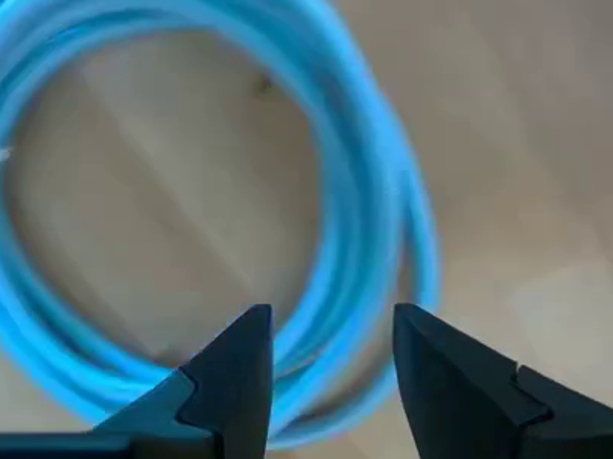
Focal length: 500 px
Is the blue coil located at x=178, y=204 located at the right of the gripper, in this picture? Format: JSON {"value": false}
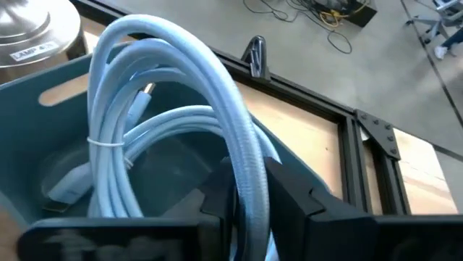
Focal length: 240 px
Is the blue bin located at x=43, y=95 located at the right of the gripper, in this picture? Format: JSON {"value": false}
